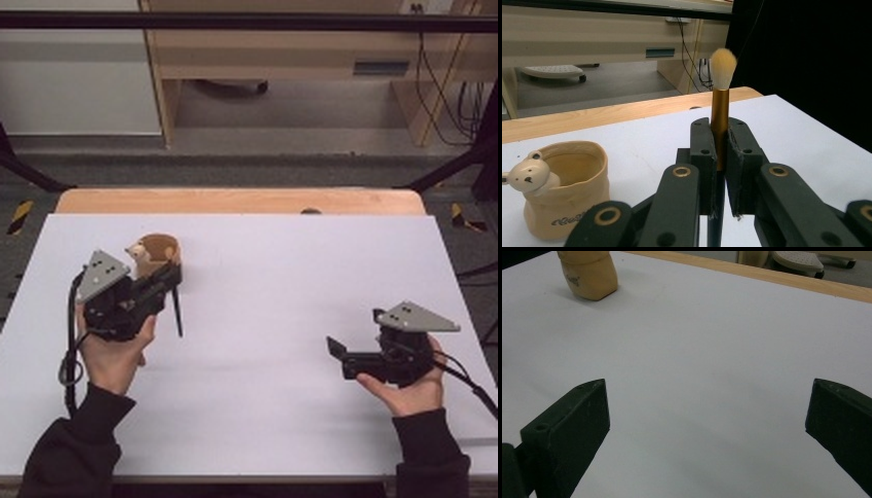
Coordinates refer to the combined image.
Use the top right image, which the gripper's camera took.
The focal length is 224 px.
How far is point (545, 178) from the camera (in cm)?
18.7
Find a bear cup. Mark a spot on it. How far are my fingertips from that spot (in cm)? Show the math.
Where the fingertips would meet: pixel (713, 138), depth ≈ 11.4 cm
Bear cup: pixel (561, 187), depth ≈ 19.6 cm
Ahead = object depth − fingertip depth = 19.6 − 11.4 = 8.2 cm
Right of the fingertips ≈ -12.8 cm
Down from the fingertips ≈ 4.9 cm
Straight-line distance = √(ahead² + right² + down²) = √(8.2² + (-12.8)² + 4.9²) = 16.0 cm
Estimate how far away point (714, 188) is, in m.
0.085
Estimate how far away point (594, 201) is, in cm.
22.5
